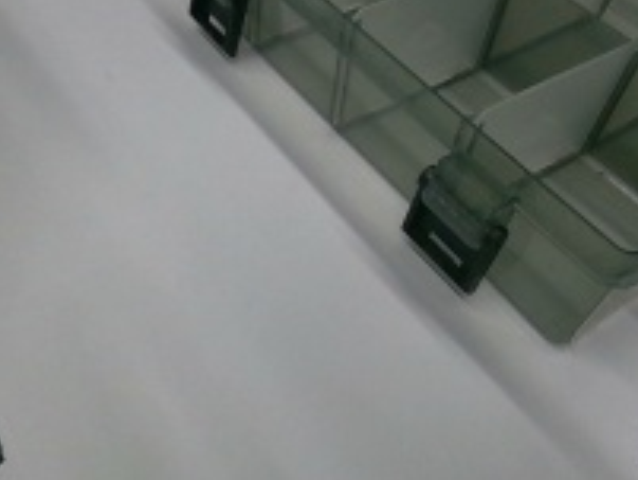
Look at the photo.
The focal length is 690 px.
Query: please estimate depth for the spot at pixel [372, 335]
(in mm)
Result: 180 millimeters.
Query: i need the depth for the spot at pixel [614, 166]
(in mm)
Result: 224 millimeters.
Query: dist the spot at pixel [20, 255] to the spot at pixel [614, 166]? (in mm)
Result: 179 millimeters.
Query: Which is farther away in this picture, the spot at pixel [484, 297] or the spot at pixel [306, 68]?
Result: The spot at pixel [306, 68].
